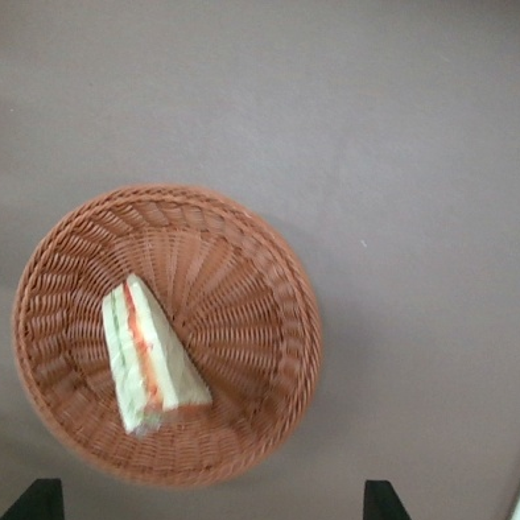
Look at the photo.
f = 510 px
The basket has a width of 29.1 cm.
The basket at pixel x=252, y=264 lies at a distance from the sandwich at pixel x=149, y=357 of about 13.8 cm.
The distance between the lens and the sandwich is 43.8 cm.
